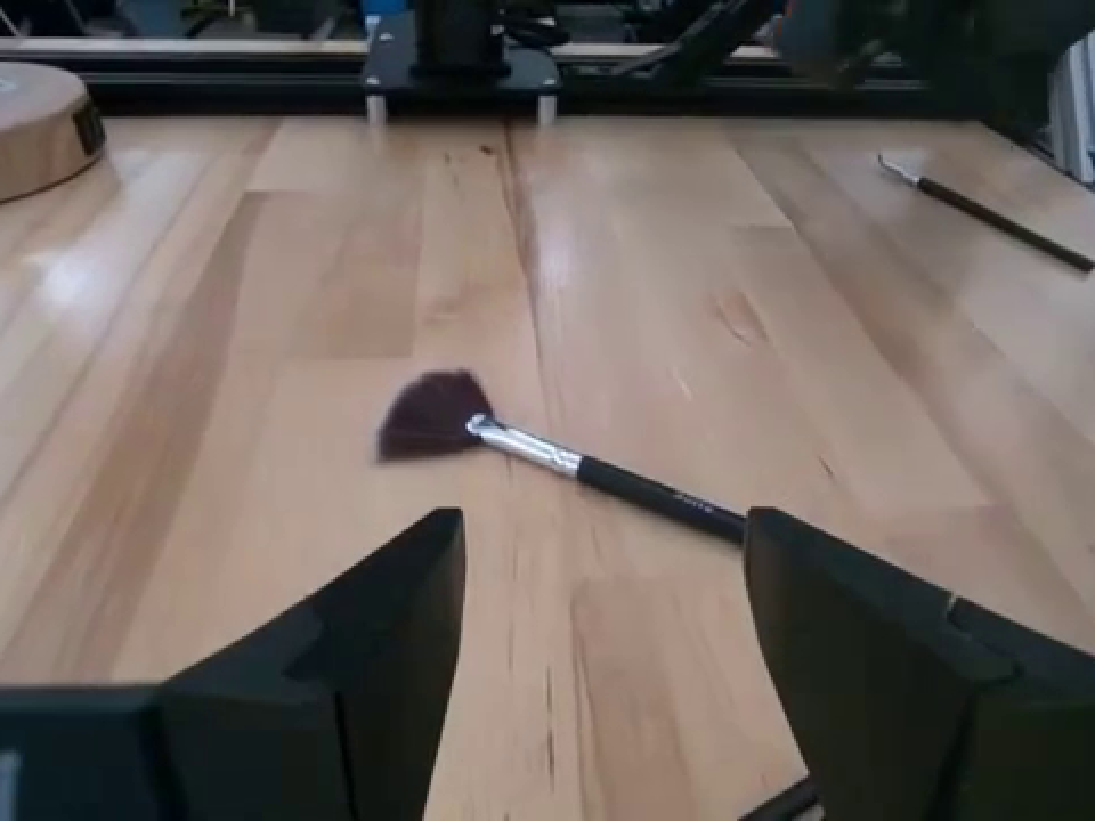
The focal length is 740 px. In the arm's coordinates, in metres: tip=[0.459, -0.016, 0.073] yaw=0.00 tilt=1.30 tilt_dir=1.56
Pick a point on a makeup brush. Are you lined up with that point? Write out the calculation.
Makeup brush: pixel (441, 423)
Spot straight below the gripper: (582, 804)
Gap right in the image: about -0.042 m
Gap up in the image: about 0.119 m
Image right, in the arm's axes = (cos(yaw), sin(yaw)) = (cos(0.00), sin(0.00)) = (1.000, 0.000)
Image up, in the arm's axes = (-sin(yaw), cos(yaw)) = (0.000, 1.000)
Move = gap right * image right + gap up * image up = -0.042 * (1.000, 0.000) + 0.119 * (0.000, 1.000) = (-0.042, 0.119) m
Target = tip + move = (0.459, -0.016) + (-0.042, 0.119) = (0.417, 0.103) m
Distance to move = sqrt((-0.042)^2 + 0.119^2) = 0.126 m
Lined up (within 0.02 m)? 0.126 >= 0.02, so no
